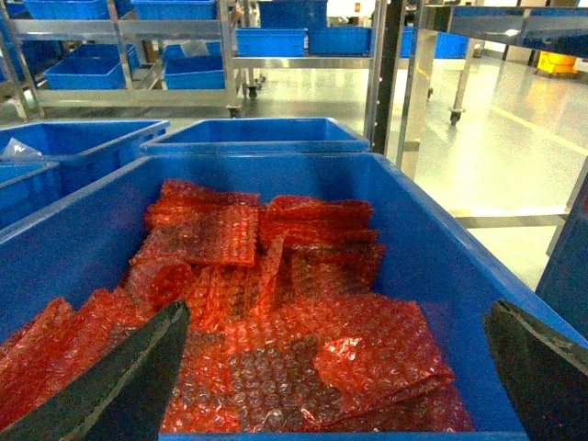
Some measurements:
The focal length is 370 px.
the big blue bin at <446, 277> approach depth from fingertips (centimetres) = 14.2
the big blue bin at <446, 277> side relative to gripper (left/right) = right
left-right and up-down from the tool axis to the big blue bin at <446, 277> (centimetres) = right 9.6 and down 9.9
